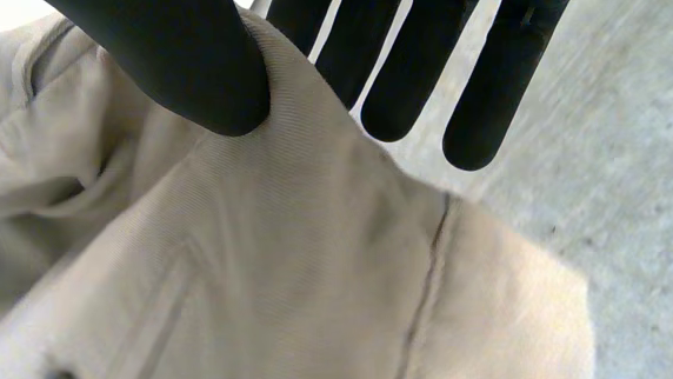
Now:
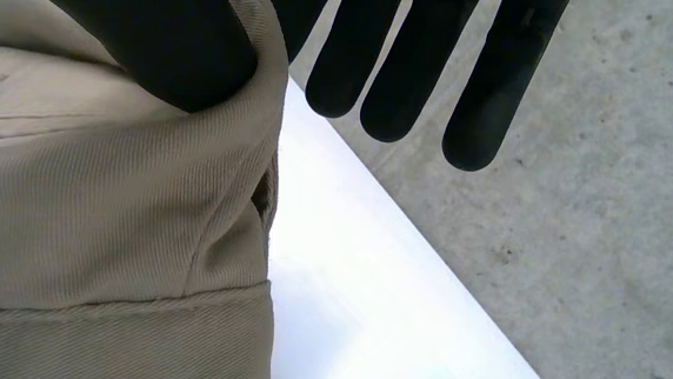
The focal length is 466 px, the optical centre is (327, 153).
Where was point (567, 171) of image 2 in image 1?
[647, 249]
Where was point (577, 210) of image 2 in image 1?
[667, 294]
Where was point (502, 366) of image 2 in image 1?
out of view
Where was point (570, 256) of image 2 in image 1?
[668, 350]
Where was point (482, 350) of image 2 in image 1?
out of view
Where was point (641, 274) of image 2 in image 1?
out of view
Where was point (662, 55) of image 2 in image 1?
out of view
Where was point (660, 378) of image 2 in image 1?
out of view
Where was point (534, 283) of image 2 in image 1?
out of view
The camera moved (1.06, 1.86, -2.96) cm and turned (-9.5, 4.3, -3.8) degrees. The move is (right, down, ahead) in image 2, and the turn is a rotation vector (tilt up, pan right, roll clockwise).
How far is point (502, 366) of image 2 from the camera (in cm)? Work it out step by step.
Match in image 1: out of view, so can't triangulate
Depth ≈ 55.9 cm
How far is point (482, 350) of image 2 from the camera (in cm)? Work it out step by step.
Match in image 1: out of view, so can't triangulate
Depth ≈ 56.1 cm
